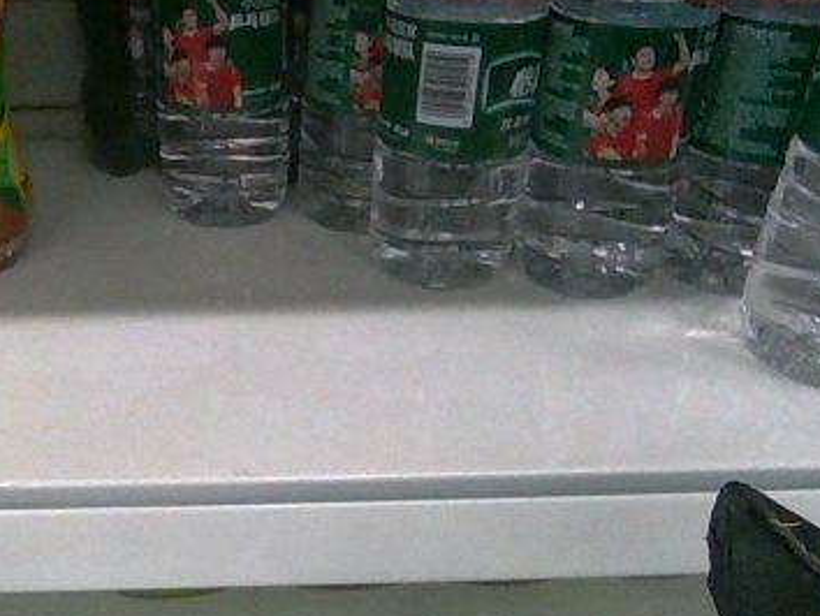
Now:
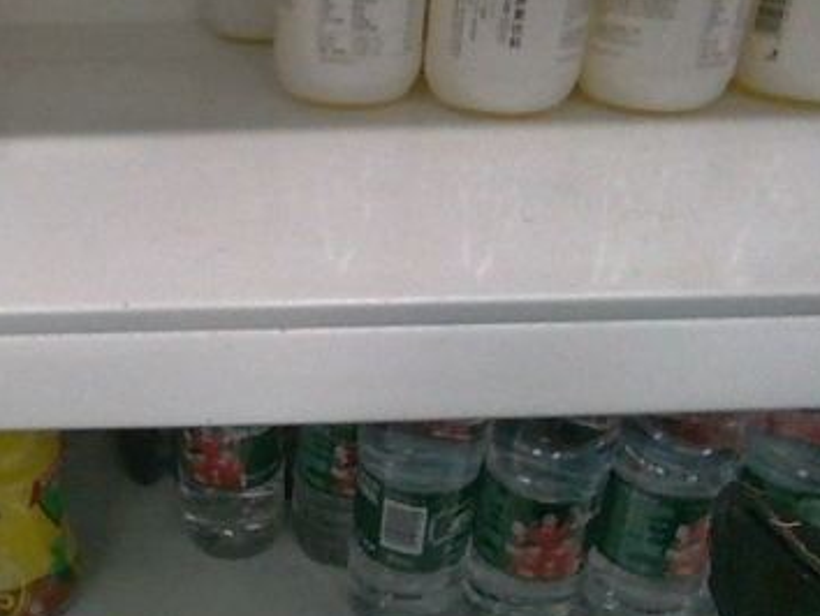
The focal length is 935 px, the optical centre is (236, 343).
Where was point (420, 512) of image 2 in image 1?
[471, 56]
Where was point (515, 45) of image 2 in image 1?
out of view
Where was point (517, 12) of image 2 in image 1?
out of view
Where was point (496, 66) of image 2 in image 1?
out of view
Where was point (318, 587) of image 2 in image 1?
[332, 248]
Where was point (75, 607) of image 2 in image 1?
[24, 263]
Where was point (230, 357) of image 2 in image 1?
out of view
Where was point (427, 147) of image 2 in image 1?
out of view
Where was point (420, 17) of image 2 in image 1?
out of view
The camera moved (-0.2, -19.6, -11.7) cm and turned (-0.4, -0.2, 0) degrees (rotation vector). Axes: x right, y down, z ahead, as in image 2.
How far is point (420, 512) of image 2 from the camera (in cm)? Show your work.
In image 1: (471, 56)
Lens distortion: small
Without the rotation = (471, 56) rotated by (0.4, 0.2, 0) degrees = (475, 49)
Shift in y = 49 - 512 = -463 px
Pixels from centre = 49 - 343 = -294 px
Depth = (focal length * move down - pixels from centre * move ahead) / shift = (935 * (-19.6) - (-294) * (-11.7)) / (-463) = (-18326 - 3439.8) / (-463) = -21765.8 / (-463) = 47.0 cm
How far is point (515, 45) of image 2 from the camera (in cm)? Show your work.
In image 1: out of view, so can't triangulate
Depth by eye ≈ 36.9 cm
